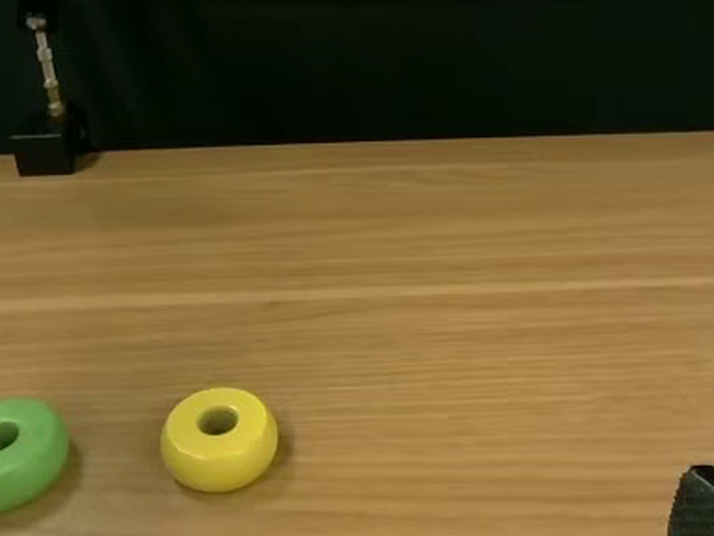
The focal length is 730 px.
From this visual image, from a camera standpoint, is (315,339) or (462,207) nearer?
(315,339)

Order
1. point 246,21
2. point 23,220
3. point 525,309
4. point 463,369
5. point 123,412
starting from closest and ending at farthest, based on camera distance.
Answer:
point 123,412, point 463,369, point 525,309, point 23,220, point 246,21

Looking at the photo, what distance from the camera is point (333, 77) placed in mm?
709

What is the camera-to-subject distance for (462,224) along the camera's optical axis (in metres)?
0.50

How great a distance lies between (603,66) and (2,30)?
58.0 centimetres

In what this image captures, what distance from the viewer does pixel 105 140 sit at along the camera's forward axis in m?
0.74

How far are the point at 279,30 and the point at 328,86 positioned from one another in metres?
0.07

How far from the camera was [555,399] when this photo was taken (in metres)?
0.35

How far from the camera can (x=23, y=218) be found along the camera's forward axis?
0.51 metres

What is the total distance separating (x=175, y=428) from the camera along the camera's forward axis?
303mm

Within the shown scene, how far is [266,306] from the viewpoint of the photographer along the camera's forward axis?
415mm

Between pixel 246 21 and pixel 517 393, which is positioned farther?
pixel 246 21

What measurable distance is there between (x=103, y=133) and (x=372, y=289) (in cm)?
43.6

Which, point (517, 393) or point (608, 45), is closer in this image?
point (517, 393)

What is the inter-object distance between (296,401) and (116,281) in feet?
0.52

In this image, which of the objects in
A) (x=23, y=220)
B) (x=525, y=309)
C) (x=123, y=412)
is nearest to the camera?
(x=123, y=412)

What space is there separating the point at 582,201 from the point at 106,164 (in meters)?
0.38

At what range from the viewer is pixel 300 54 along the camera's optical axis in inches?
27.41

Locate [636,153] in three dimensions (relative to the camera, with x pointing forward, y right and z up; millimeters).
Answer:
(596, 227, 94)

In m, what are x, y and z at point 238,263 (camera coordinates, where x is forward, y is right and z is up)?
(0.454, -0.075, 0.003)

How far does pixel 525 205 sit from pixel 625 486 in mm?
254

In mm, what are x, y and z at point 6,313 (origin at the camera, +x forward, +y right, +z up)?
(410, -204, -27)

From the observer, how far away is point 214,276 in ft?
1.45
